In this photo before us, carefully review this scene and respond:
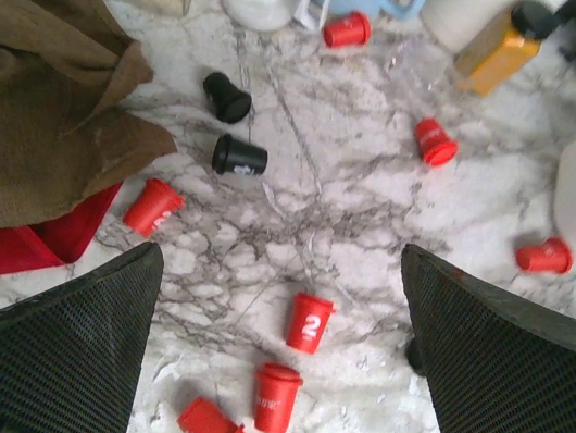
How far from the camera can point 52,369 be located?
0.08 meters

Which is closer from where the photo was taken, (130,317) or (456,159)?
(130,317)

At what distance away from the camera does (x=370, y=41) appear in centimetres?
47.0

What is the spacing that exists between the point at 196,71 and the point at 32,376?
0.37 metres

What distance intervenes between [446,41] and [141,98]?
34.6 centimetres

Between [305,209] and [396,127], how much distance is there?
0.463 ft

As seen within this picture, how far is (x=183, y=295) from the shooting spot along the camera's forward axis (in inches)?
13.34

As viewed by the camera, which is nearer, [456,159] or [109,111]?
[109,111]

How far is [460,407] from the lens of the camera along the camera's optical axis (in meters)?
0.10

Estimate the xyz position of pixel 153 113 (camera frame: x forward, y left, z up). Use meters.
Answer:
(0.379, 0.121, 0.093)

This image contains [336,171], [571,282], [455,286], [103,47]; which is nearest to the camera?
[455,286]

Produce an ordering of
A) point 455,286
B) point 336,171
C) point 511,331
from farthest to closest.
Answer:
point 336,171 → point 455,286 → point 511,331

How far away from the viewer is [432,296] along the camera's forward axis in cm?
12.1

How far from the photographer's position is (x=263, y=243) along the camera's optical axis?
0.37m

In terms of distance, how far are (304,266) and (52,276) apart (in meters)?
0.20

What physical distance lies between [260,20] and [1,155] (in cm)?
26.7

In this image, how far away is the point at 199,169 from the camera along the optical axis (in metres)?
0.38

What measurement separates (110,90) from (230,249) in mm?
155

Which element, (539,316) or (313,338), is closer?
(539,316)

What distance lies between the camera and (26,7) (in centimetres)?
26.5

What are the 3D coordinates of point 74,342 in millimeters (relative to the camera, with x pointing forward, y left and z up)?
(91, 46, -27)

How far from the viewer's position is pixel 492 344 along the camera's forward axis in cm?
8.5

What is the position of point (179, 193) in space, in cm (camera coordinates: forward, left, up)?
(36.3, 9.3, 2.0)
